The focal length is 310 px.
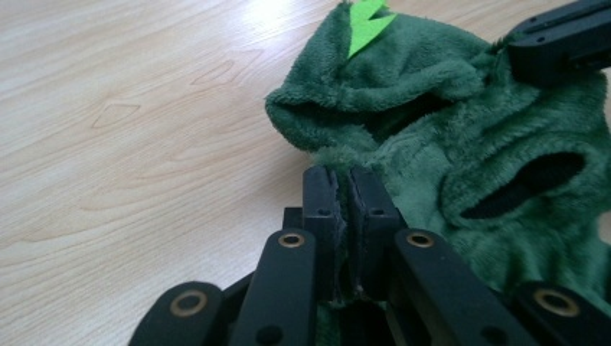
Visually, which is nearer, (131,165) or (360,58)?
(360,58)

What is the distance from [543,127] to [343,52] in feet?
0.29

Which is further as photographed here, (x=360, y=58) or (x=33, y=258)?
(x=33, y=258)

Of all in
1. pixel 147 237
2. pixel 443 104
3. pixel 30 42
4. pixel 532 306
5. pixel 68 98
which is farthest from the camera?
pixel 30 42

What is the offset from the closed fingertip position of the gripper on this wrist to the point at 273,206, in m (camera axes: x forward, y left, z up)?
(0.069, 0.029, -0.012)

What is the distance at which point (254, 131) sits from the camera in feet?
0.68

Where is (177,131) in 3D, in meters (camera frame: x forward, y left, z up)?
(0.201, 0.082, 0.027)

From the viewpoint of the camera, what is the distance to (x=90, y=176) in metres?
0.18

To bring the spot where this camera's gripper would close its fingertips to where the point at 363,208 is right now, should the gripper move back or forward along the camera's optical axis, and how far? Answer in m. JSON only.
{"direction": "back", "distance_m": 0.031}

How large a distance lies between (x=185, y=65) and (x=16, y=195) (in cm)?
12.9

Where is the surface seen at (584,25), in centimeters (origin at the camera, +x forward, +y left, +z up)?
(12.3, -11.0, 5.8)

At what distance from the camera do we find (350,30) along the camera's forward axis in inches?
5.43

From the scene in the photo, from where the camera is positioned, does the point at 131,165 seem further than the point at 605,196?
Yes

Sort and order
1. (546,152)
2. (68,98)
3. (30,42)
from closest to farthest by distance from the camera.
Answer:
(546,152) → (68,98) → (30,42)

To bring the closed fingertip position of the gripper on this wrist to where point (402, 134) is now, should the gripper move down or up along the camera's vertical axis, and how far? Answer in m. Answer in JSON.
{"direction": "up", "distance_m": 0.024}

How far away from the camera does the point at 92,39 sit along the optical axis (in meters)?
0.23

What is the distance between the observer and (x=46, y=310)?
148mm

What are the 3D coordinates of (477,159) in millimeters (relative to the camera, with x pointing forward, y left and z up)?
(135, -75, 6)

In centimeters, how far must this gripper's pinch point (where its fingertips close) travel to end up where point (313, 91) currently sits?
4.1

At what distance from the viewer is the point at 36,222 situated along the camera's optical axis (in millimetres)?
167

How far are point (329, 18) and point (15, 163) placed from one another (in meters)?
0.20

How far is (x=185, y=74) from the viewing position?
225mm

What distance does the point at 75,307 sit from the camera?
15.0cm

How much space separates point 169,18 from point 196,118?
0.11 m

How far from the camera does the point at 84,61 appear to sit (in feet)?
0.73

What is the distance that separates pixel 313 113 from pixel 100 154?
139 millimetres

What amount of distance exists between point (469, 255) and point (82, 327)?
0.19 metres
